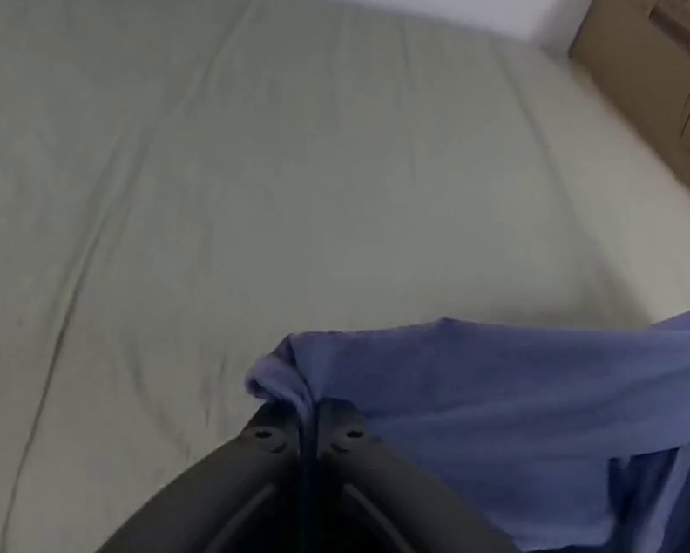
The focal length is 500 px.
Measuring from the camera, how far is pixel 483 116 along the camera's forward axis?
68.1cm

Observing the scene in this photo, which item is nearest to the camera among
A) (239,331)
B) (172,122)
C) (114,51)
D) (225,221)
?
(239,331)

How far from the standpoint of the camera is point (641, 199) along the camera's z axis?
0.677 metres

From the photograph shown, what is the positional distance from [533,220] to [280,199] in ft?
0.974

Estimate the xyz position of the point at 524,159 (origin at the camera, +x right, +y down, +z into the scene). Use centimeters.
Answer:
(24.8, -15.3, 63.7)

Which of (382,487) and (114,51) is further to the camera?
(114,51)

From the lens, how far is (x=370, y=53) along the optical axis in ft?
2.355

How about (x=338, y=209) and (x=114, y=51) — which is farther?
(x=114, y=51)

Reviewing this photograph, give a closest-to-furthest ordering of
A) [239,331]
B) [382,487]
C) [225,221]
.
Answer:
[382,487]
[239,331]
[225,221]

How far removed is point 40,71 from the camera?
1.588 feet

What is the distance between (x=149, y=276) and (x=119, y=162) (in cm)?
14.0

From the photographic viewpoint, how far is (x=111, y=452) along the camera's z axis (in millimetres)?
282

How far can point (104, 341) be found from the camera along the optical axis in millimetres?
325

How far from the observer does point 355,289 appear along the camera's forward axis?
0.421m

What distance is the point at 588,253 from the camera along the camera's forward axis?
54.4 centimetres

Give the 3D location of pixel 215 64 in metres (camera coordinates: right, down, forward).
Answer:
(-0.167, -0.272, 0.583)

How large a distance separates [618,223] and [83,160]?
651 mm

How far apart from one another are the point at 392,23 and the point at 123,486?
84.9cm

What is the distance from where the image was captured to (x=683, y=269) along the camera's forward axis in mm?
589

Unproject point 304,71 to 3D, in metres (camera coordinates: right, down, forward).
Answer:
(-0.053, -0.276, 0.629)

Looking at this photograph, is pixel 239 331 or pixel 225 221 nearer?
pixel 239 331

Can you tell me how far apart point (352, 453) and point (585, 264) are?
1.697ft

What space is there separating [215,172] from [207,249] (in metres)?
0.098
